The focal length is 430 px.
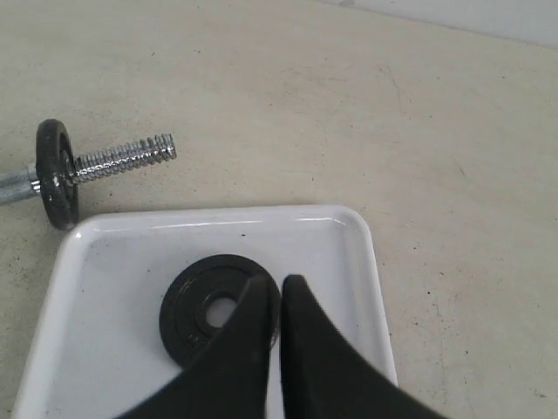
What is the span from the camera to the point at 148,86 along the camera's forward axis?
493mm

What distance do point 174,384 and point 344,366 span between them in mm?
28

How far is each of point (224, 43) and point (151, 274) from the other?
1.024ft

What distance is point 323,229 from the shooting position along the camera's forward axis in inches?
14.91

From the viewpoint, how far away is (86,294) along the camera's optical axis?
352 mm

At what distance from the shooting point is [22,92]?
492 mm

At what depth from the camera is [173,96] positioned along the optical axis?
0.482m

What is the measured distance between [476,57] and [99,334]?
1.603 ft

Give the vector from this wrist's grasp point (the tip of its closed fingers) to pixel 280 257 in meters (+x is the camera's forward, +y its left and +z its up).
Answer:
(0.244, -0.003, -0.025)

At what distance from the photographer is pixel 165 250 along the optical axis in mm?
372

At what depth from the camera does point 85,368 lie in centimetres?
31.9

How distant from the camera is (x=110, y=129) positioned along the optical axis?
0.455m

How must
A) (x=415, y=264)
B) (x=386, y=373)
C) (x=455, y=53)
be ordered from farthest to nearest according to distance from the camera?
(x=455, y=53) → (x=415, y=264) → (x=386, y=373)

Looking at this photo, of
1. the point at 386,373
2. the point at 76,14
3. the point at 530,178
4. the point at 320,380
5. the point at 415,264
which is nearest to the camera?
the point at 320,380

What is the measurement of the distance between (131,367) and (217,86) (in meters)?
0.304

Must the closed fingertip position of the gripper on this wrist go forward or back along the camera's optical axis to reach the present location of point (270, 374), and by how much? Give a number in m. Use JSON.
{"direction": "back", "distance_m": 0.026}

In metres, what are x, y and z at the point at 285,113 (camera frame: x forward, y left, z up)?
(0.464, -0.008, 0.085)

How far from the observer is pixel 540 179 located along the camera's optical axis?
40.5 centimetres

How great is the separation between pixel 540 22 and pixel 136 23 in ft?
1.628

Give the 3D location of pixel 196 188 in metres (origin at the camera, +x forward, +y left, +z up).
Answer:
(0.409, 0.077, 0.003)

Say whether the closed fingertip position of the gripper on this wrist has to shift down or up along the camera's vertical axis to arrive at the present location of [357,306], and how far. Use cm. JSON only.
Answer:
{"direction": "down", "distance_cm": 5.9}

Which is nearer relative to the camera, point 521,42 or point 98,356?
point 98,356

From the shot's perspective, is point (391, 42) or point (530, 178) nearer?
point (530, 178)

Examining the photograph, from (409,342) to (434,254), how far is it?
8.0cm

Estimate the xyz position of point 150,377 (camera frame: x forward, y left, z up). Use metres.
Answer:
(0.314, 0.092, -0.135)

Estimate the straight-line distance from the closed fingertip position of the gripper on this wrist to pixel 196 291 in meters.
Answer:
0.232
